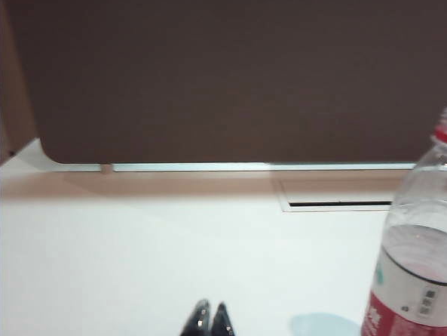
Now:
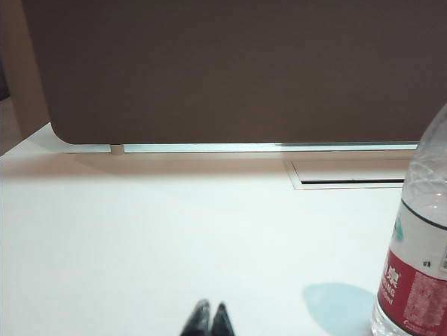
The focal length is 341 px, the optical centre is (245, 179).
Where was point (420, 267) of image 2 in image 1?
[399, 311]
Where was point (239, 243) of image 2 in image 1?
[227, 271]
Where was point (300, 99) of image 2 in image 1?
[288, 121]
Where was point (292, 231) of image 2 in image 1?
[279, 257]
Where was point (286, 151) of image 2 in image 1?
[274, 170]
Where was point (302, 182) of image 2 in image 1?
[290, 204]
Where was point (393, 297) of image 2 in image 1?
[374, 335]
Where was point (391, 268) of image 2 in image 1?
[373, 308]
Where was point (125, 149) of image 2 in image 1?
[115, 168]
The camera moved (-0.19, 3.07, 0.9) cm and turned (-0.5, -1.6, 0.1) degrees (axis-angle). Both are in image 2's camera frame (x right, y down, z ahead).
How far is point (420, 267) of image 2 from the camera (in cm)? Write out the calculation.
Same point in image 1: (399, 311)
Lens distortion: small
With the camera's turn undone = (399, 311) rotated by (0.5, 1.6, -0.1) degrees = (410, 309)
Disparity in y = 309 − 267 = 42 px
Pixels from centre = 309 − 179 = 130 px
Depth = (focal length × move down − pixels from centre × move ahead) ÷ disparity = (341 × 3.07 − 130 × 0.9) ÷ 42 = (1046.87 − 117) ÷ 42 = 929.87 ÷ 42 = 22.1 cm
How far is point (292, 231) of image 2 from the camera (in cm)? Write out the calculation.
Same point in image 1: (279, 257)
Lens distortion: small
With the camera's turn undone = (279, 257) rotated by (0.5, 1.6, -0.1) degrees = (289, 254)
Disparity in y = 254 − 231 = 23 px
Pixels from centre = 254 − 179 = 75 px
Depth = (focal length × move down − pixels from centre × move ahead) ÷ disparity = (341 × 3.07 − 75 × 0.9) ÷ 23 = (1046.87 − 67.5) ÷ 23 = 979.37 ÷ 23 = 42.6 cm
